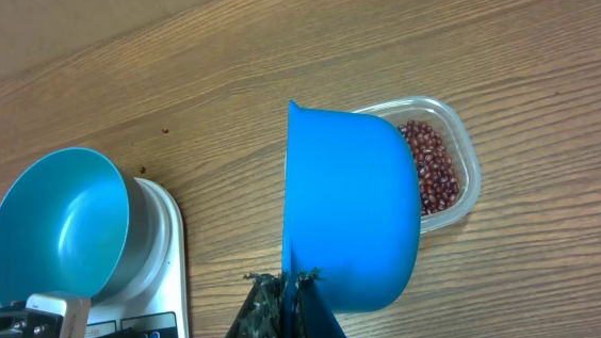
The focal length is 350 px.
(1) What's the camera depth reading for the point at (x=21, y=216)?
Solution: ~362mm.
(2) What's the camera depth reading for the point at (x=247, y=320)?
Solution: ~66mm.
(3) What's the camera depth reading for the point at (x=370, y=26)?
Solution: ~425mm.
